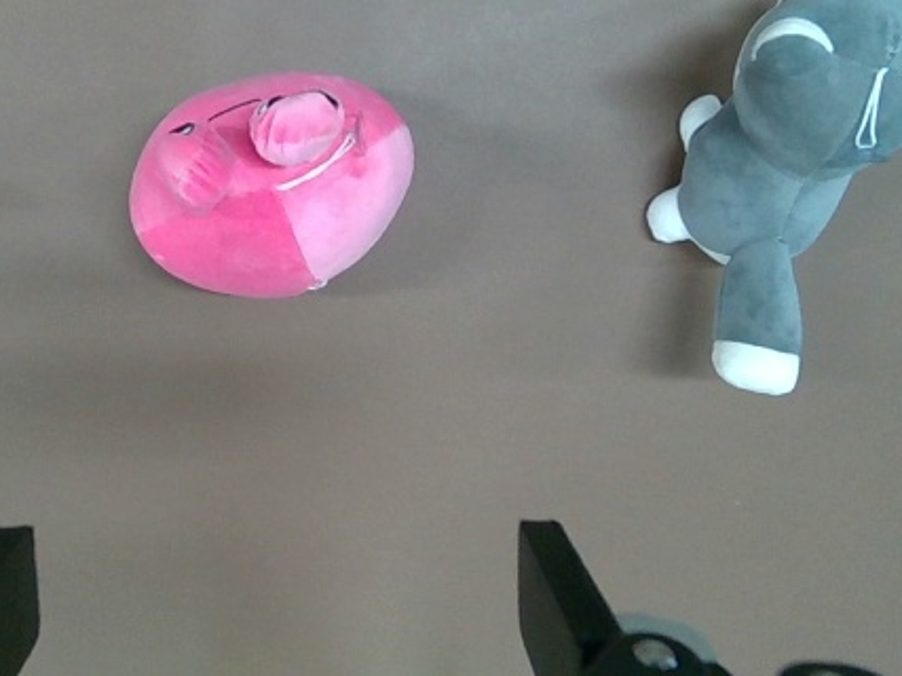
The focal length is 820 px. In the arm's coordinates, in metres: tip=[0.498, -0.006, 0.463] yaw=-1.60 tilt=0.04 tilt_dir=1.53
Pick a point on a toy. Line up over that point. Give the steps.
Toy: pixel (273, 178)
Spot straight below the gripper: (331, 269)
Error right in the picture ≈ -0.031 m
Error up in the picture ≈ 0.059 m
Picture right, in the arm's axes = (cos(yaw), sin(yaw)) = (cos(-1.60), sin(-1.60)) = (-0.029, -1.000)
Picture up, in the arm's axes = (-sin(yaw), cos(yaw)) = (1.000, -0.029)
Move = error right × picture right + error up × picture up = -0.031 × (-0.029, -1.000) + 0.059 × (1.000, -0.029) = (0.060, 0.029) m
Target = tip + move = (0.498, -0.006) + (0.060, 0.029) = (0.558, 0.023) m
Length of the move = √(0.060² + 0.029²) = 0.067 m
Lined up already (within 0.02 m)? 0.067 ≥ 0.02, so no
